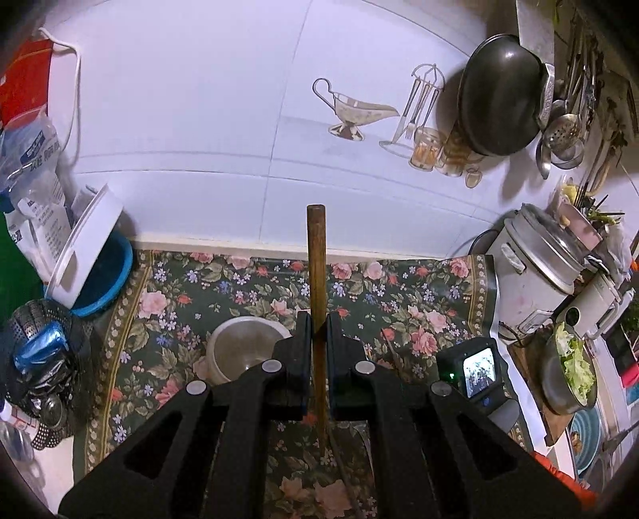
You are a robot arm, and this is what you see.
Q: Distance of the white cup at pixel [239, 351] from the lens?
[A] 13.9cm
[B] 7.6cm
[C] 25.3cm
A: [C] 25.3cm
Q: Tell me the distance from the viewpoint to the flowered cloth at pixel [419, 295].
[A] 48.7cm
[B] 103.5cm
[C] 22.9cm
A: [A] 48.7cm
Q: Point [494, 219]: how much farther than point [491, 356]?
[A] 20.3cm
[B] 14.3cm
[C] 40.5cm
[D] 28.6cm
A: [D] 28.6cm
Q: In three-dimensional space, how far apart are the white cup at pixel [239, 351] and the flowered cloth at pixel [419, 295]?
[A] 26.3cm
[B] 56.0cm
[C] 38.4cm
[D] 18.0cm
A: [C] 38.4cm
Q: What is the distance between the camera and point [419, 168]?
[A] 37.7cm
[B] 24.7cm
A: [A] 37.7cm
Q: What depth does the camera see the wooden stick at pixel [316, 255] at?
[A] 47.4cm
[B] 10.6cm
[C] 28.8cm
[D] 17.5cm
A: [B] 10.6cm
